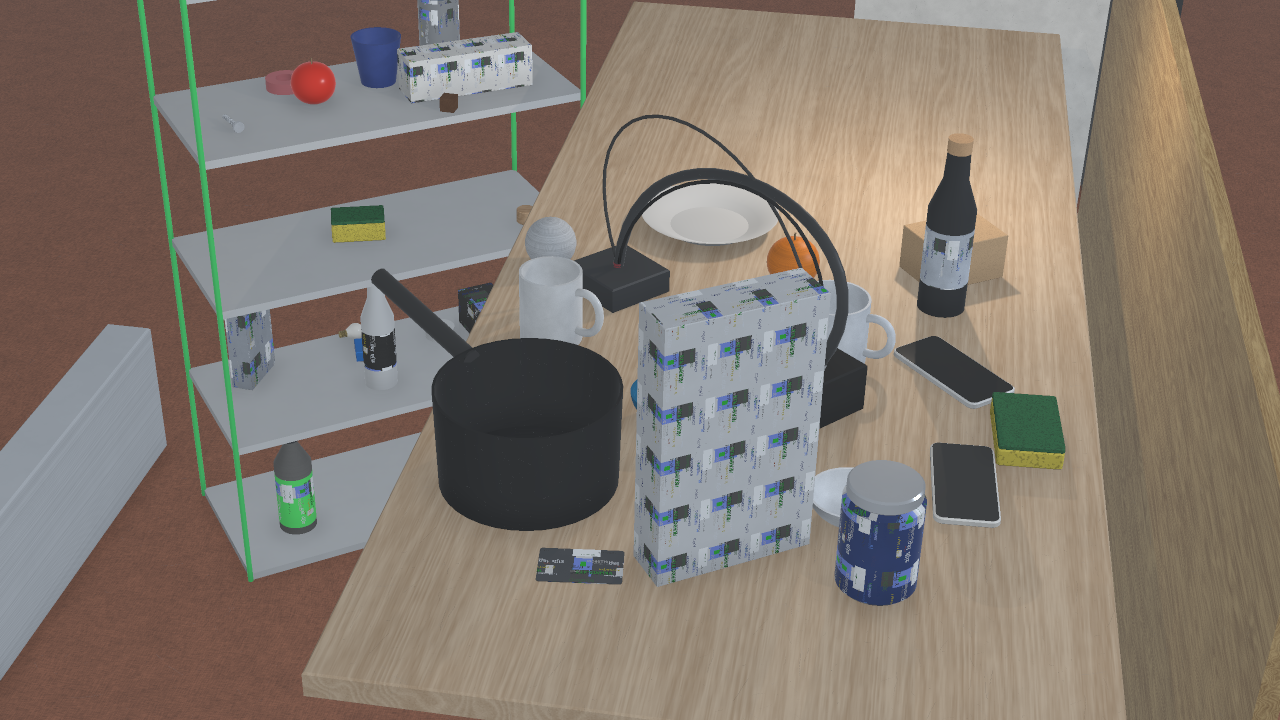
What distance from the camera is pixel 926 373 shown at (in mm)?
2107

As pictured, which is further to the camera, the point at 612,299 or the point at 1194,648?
the point at 612,299

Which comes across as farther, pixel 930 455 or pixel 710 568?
pixel 930 455

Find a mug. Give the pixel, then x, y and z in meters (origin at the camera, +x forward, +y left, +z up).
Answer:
[555, 300], at (2.108, 0.100, 0.070)

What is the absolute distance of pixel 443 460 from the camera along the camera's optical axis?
185.3 cm

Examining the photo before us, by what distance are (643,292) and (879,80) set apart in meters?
0.842

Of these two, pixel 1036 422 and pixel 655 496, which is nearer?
pixel 655 496

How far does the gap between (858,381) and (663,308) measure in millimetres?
445

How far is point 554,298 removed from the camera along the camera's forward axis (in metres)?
2.106

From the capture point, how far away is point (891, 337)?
2089mm

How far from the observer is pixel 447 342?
1.937 m

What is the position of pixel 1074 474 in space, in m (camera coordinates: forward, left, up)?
(1.947, -0.474, -0.125)

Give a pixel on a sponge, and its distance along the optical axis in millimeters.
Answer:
(1027, 430), 1970 millimeters

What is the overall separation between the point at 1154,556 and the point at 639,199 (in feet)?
2.439

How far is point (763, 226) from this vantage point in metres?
2.411

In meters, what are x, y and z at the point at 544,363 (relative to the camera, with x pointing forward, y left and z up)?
(1.960, 0.105, -0.004)

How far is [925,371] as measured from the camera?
211.0 cm

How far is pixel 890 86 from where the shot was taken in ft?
9.443

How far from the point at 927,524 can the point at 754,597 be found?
0.226 m
